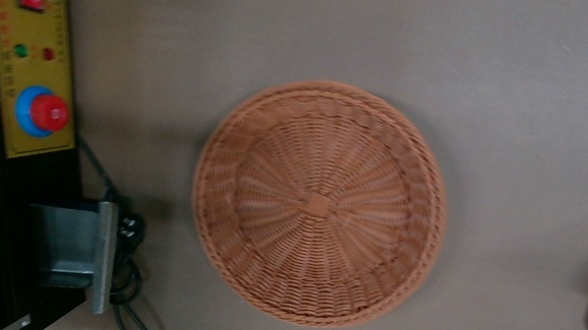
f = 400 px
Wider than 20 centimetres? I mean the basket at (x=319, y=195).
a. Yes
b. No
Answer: a
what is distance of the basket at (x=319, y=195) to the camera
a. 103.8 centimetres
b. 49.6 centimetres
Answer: b
